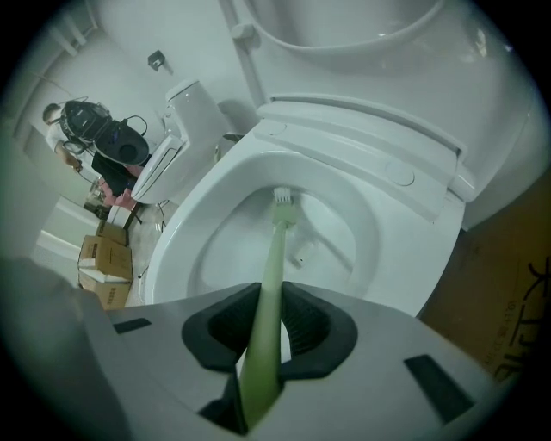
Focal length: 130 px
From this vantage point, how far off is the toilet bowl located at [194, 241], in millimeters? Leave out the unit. 231
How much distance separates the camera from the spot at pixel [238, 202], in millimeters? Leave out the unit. 261
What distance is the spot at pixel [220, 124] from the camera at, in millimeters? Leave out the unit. 543
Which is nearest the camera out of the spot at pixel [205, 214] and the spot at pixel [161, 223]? spot at pixel [205, 214]
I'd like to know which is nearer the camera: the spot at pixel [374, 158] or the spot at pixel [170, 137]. spot at pixel [374, 158]
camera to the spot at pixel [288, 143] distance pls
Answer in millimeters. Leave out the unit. 171
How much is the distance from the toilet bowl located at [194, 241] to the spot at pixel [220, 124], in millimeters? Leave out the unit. 619
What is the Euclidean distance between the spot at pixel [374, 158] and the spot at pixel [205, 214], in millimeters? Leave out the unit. 271
